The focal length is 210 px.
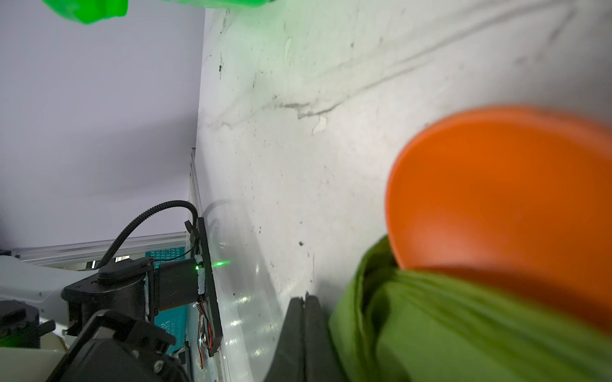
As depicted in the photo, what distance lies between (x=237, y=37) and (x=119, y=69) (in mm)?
347

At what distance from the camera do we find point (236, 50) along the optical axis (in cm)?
20.5

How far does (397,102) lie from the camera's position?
0.203 ft

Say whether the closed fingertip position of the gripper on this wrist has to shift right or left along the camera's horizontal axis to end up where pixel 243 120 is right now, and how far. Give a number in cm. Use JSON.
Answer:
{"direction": "left", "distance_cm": 5.1}

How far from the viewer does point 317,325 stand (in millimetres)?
74

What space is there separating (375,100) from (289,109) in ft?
0.190

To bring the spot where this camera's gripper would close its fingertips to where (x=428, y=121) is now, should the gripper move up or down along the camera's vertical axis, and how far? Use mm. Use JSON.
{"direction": "up", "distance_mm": 66}

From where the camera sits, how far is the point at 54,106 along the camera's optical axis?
38.5 centimetres

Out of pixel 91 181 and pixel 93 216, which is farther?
pixel 93 216

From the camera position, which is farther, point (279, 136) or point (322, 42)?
point (279, 136)

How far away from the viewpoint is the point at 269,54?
0.138 meters

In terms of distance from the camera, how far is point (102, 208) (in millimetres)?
532

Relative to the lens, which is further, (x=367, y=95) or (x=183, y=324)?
(x=183, y=324)

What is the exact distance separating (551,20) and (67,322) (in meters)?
0.409

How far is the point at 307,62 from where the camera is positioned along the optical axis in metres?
0.101

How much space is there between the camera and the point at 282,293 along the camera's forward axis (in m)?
0.127

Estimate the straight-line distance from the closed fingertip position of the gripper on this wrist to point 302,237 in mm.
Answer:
29

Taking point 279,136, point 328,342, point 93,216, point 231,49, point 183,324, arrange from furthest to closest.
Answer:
point 183,324 → point 93,216 → point 231,49 → point 279,136 → point 328,342

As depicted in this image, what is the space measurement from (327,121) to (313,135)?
0.011m

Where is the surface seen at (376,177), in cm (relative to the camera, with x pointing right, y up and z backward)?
(2.4, 0.2, -6.9)

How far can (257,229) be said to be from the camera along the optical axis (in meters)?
0.159

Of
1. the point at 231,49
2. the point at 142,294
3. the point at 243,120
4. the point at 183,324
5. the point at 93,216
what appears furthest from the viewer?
the point at 183,324

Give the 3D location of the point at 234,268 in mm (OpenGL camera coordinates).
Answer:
(-69, -78, -216)

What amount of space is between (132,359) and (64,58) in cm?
47.7

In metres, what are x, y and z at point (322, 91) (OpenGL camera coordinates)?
(0.008, 0.037, -0.092)

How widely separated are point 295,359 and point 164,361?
15.0cm

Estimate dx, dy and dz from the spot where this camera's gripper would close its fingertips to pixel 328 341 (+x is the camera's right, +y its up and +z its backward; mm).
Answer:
(9, 5, 27)
